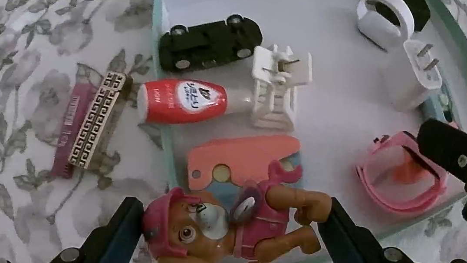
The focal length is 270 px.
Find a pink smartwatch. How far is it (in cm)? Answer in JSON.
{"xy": [402, 179], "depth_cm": 16.3}
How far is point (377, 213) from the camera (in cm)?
16.2
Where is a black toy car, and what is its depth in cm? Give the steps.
Position in the image: (213, 44)
Edges: (159, 53), (261, 33)
Span in the image = √((261 - 159)² + (53 - 33)²) = 104 px
True span ≈ 7.7 cm
Depth = focal length · true span / span in the image = 270 · 7.7 / 104 = 20.0 cm
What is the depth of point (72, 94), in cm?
20.0
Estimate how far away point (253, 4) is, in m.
0.226
